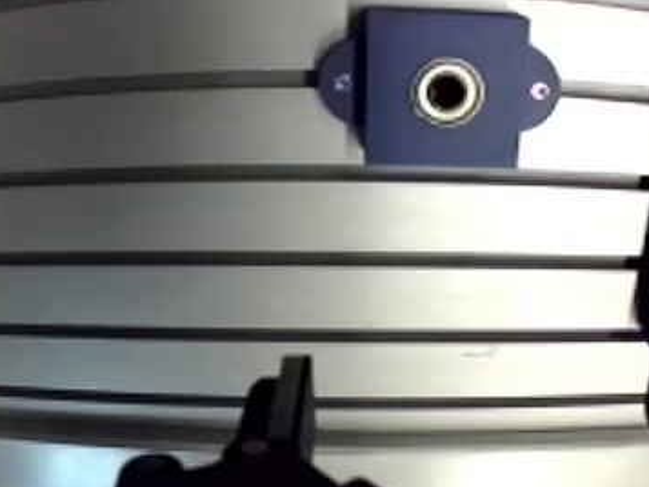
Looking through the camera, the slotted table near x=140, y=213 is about 37.3 cm away.
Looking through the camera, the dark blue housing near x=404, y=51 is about 30.7 cm away.
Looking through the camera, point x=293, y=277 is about 38.8 cm away.
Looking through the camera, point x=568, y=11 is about 31.8 cm away.
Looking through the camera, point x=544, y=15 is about 32.0 cm away.
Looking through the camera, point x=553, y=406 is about 42.5 cm away.
